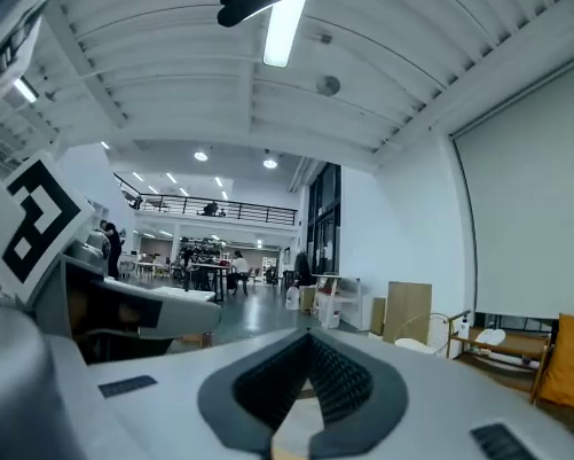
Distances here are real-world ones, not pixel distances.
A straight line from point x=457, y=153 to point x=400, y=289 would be 1.71 m long.
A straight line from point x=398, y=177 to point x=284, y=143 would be 1.59 m long.
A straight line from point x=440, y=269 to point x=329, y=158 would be 2.00 m long.
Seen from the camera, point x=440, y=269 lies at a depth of 1.25 m.
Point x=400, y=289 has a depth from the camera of 1.70 m.
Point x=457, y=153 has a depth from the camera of 1.29 m.
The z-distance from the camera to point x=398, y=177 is 2.01 m.
